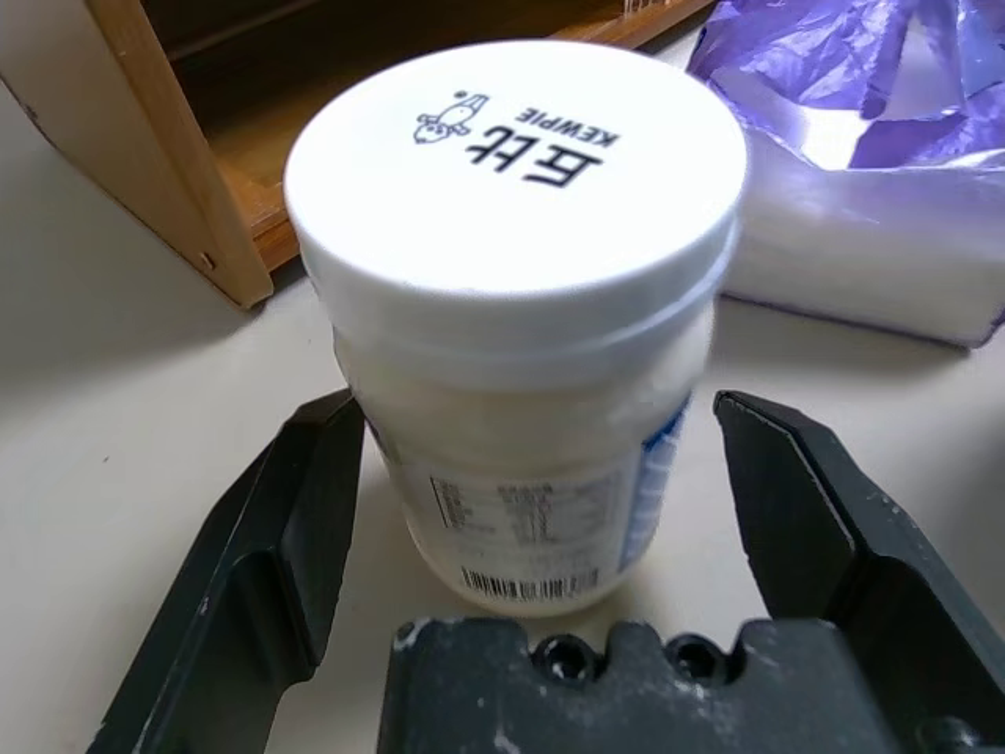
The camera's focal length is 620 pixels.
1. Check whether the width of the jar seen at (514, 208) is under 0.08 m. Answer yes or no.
Yes
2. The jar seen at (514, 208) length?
0.082 m
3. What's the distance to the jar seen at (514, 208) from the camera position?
0.063 m
